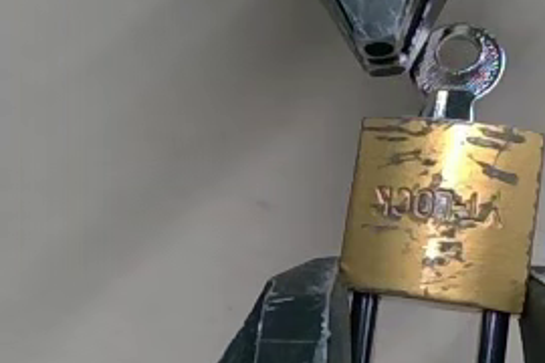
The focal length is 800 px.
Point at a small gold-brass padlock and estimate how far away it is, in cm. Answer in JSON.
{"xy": [441, 216], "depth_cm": 10.3}
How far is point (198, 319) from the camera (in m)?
0.179
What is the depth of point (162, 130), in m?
0.198
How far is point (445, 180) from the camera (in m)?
0.104
